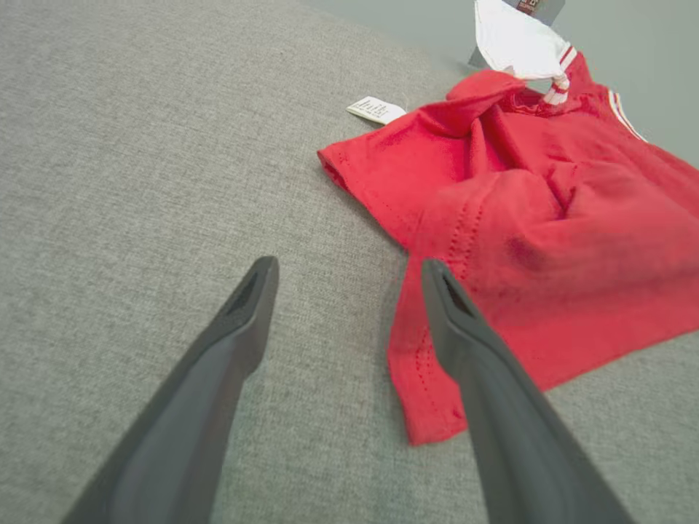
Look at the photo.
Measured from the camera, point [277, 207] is 15.7 cm away.
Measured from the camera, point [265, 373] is 12.1 cm away.
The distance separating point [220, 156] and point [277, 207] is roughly 3.9 cm.
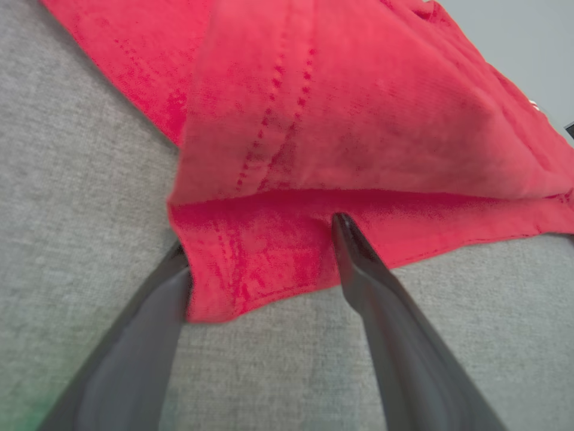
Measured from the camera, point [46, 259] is 6.6 cm away.
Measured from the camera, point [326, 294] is 10.1 cm away.
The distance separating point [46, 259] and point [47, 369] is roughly 2.5 cm.
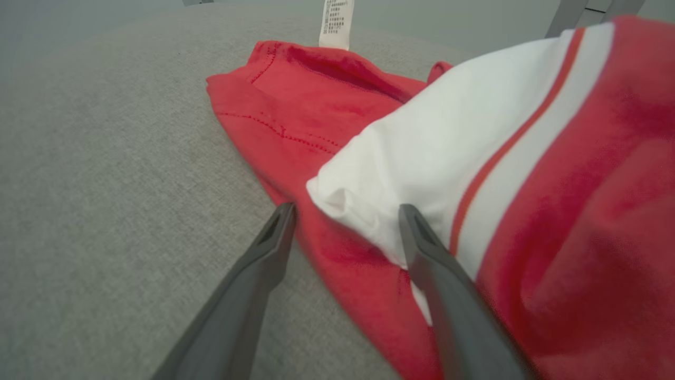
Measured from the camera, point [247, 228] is 11.1 cm away.
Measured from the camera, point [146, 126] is 16.4 cm away.
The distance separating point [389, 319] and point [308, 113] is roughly 11.6 cm.
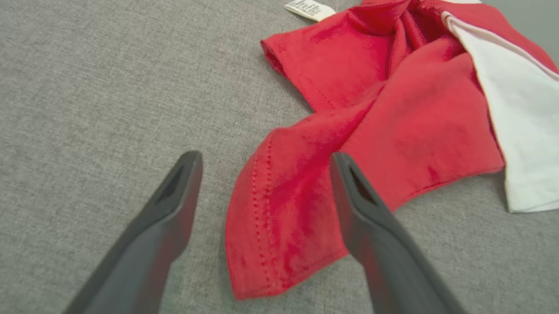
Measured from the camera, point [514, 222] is 17.7 cm away.
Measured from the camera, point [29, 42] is 13.8 cm away.
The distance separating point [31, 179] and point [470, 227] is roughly 19.5 cm.
